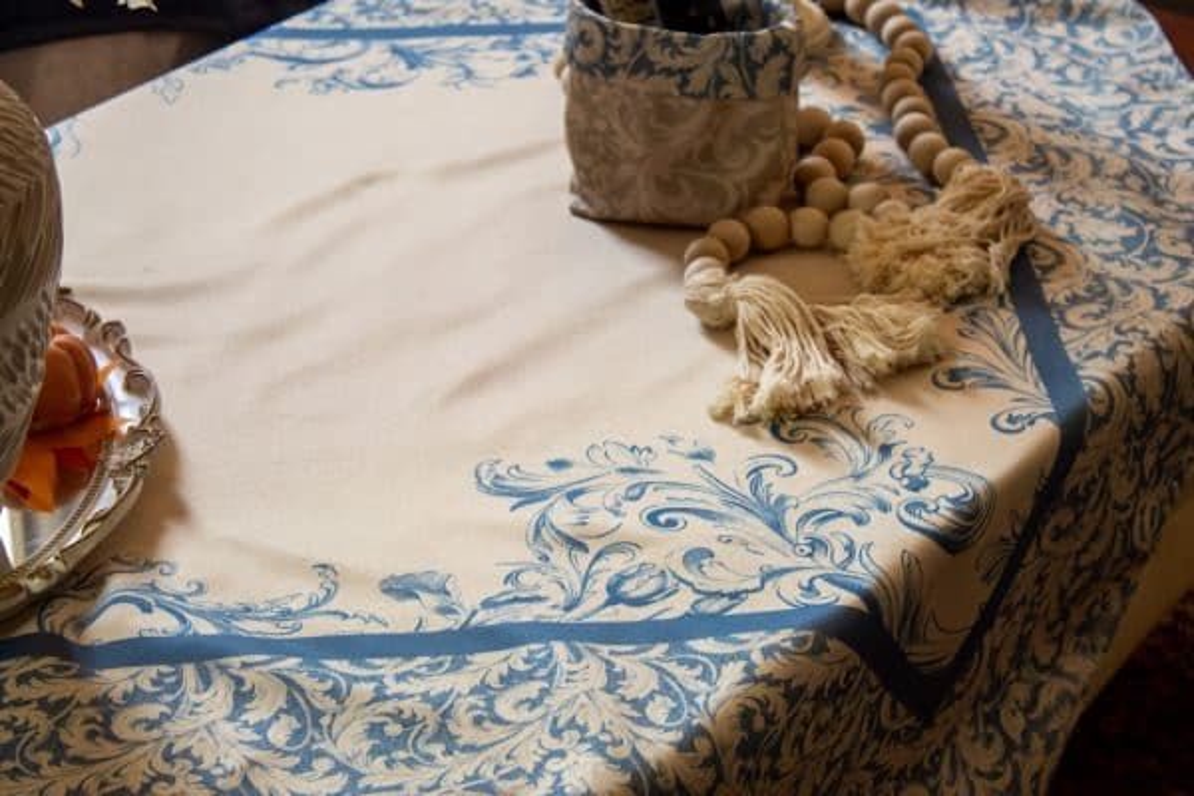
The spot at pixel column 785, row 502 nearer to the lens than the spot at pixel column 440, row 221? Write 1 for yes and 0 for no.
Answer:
1
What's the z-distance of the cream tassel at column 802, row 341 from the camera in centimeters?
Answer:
102.8 cm
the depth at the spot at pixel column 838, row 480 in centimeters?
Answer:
95.8 cm
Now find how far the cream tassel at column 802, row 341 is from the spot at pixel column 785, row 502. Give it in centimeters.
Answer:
11.1 cm
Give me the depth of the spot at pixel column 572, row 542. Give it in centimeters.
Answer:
92.7 cm
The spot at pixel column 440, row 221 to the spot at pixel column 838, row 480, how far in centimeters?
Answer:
29.0 cm
